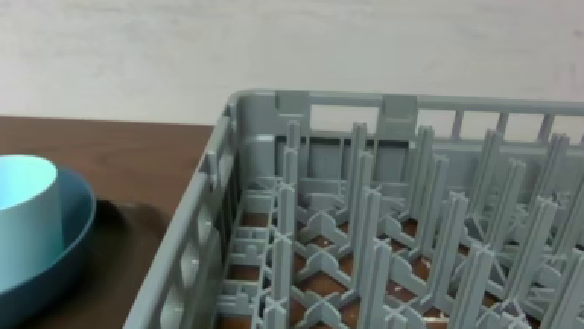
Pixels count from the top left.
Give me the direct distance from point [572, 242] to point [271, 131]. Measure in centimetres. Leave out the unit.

26.2

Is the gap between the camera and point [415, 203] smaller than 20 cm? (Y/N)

N

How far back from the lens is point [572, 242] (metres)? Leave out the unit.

0.392

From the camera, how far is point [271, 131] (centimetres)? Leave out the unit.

44.7

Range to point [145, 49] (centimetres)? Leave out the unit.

58.4

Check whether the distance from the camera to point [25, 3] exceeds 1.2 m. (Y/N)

N

